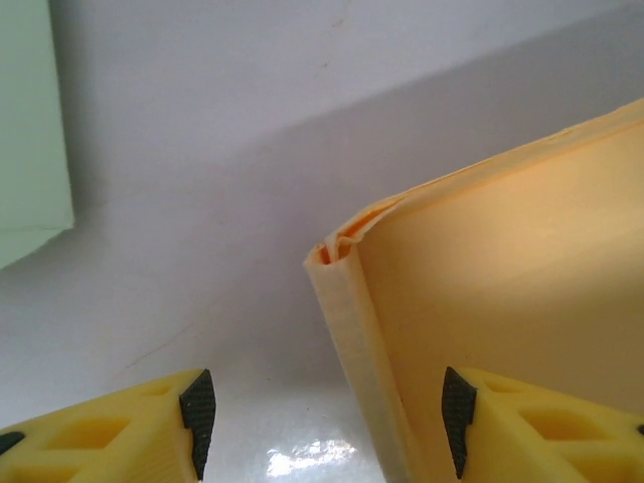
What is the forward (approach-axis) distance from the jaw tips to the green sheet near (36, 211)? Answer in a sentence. That'd be 3.5 cm.
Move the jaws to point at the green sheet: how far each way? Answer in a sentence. Move 8.4 cm to the left and 3.1 cm up to align with the green sheet.
